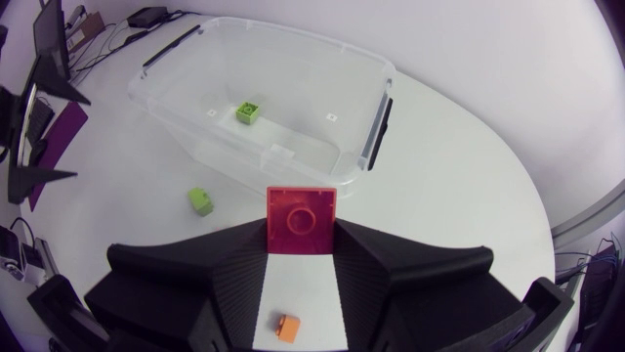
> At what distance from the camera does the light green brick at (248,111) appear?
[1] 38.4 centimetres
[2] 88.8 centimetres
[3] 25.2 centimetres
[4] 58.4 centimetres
[1] 38.4 centimetres
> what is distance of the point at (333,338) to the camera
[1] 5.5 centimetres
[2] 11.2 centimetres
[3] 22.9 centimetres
[3] 22.9 centimetres
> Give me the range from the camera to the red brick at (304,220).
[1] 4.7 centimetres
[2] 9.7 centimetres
[2] 9.7 centimetres
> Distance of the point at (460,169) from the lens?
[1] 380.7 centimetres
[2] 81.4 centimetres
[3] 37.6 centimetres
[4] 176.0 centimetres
[3] 37.6 centimetres
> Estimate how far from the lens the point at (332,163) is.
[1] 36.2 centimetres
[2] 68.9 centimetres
[1] 36.2 centimetres
